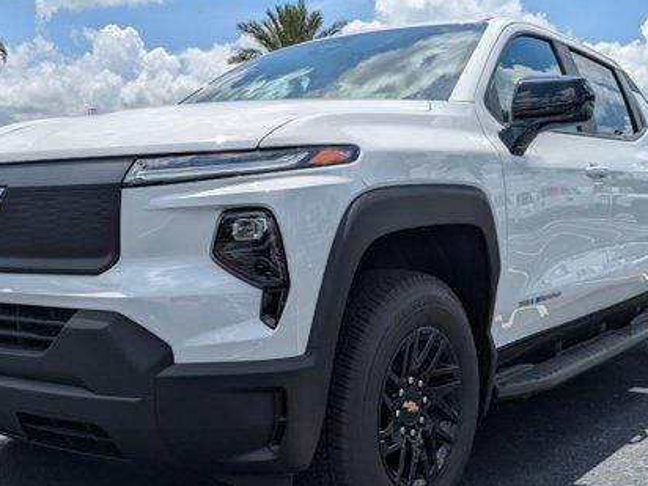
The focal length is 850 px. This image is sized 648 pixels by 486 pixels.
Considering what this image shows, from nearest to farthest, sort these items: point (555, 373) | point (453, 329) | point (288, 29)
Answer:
point (453, 329)
point (555, 373)
point (288, 29)

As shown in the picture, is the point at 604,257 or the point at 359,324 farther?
the point at 604,257

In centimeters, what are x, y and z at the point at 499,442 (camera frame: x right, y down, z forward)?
(79, 90, 384)

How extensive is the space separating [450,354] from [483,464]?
34.7 inches

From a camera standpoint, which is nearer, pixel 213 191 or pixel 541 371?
pixel 213 191

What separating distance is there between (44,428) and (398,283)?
1147 millimetres

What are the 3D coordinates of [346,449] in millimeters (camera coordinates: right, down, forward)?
(65, 591, 2432)

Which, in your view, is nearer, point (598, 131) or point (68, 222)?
point (68, 222)

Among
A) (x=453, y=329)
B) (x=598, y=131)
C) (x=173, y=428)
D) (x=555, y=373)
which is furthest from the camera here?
(x=598, y=131)

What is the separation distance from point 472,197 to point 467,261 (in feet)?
0.90

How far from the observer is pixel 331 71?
12.0ft

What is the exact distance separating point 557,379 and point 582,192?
2.79ft

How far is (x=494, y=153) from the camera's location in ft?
10.2

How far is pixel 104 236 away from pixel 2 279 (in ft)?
1.35

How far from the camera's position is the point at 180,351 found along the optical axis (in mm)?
2246

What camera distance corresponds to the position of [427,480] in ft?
9.23

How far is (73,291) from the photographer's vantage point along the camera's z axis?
236 cm

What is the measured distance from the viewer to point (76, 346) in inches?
91.0

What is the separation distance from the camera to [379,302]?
2584 millimetres

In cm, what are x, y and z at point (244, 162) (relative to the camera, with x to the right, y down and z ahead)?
(-21, -22, 231)

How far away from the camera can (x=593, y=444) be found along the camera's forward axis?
3.83 m

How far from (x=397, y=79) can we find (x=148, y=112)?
1035 millimetres

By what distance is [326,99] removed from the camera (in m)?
3.15
